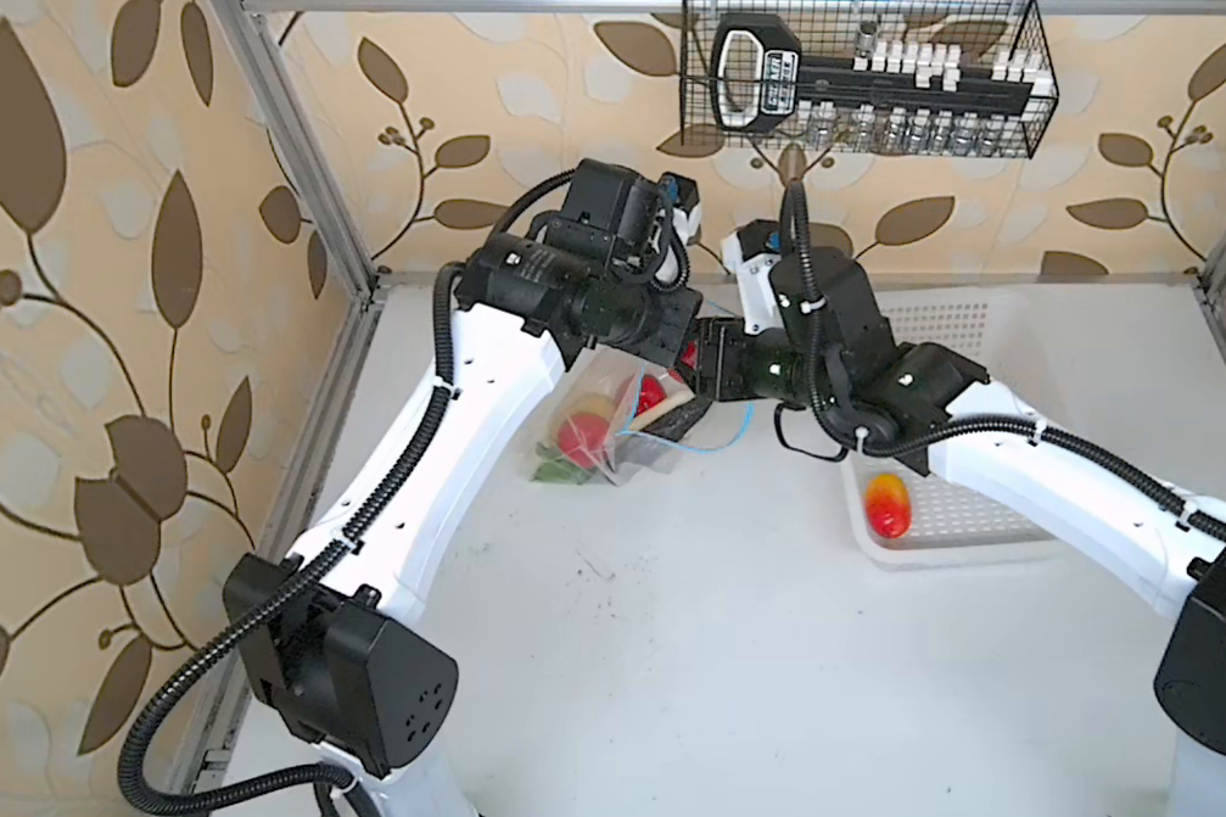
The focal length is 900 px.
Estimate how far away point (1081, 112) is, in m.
1.057
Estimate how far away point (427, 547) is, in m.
0.478
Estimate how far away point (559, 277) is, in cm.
53.8
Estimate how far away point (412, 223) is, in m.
1.198
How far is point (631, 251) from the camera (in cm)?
61.8
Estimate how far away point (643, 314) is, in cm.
66.5
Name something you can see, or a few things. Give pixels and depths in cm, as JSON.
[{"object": "black tool in basket", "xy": [890, 98], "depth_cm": 84.4}]
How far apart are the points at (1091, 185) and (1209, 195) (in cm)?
16.2
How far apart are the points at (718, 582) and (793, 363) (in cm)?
39.3
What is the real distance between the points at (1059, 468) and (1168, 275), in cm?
84.4
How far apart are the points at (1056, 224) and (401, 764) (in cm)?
101.8
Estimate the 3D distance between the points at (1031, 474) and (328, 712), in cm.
42.2
